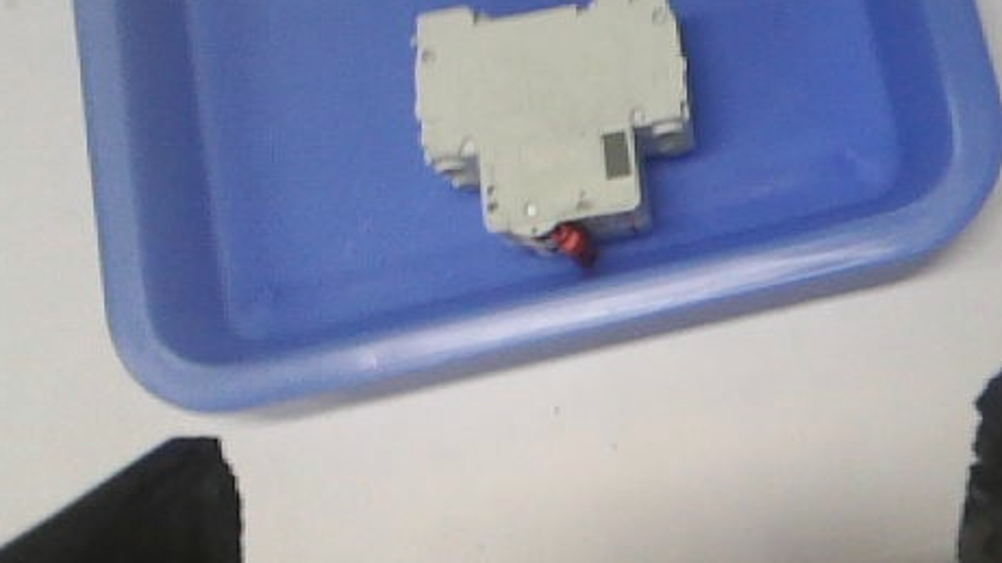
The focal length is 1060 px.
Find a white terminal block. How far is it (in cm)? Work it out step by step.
Location: (544, 107)
Edge pixels: (421, 142), (684, 93)
Span in the image = √((684 - 421)² + (142 - 93)²) = 268 px
Physical span ≈ 7.5 cm
Depth = focal length · physical span / span in the image = 1060 · 7.5 / 268 = 29.7 cm
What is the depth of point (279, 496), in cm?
33.1
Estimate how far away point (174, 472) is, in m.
0.088
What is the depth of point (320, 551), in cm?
32.6
